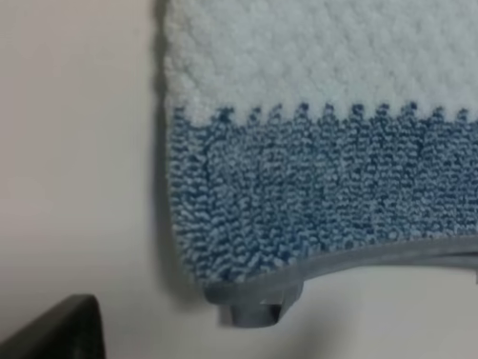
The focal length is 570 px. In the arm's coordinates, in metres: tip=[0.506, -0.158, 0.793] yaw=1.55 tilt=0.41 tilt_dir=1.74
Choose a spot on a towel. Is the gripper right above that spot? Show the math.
Towel: pixel (379, 109)
Spot straight below the gripper: (265, 266)
Error right in the picture ≈ 0.039 m
Error up in the picture ≈ 0.037 m
Picture right, in the arm's axes = (cos(yaw), sin(yaw)) = (cos(1.55), sin(1.55)) = (0.021, 1.000)
Picture up, in the arm's axes = (-sin(yaw), cos(yaw)) = (-1.000, 0.021)
Move = error right × picture right + error up × picture up = 0.039 × (0.021, 1.000) + 0.037 × (-1.000, 0.021) = (-0.036, 0.040) m
Goal = tip + move = (0.506, -0.158) + (-0.036, 0.040) = (0.470, -0.118) m
Distance to move = √((-0.036)² + 0.040²) = 0.054 m
Lined up (within 0.02 m)? 0.054 ≥ 0.02, so no
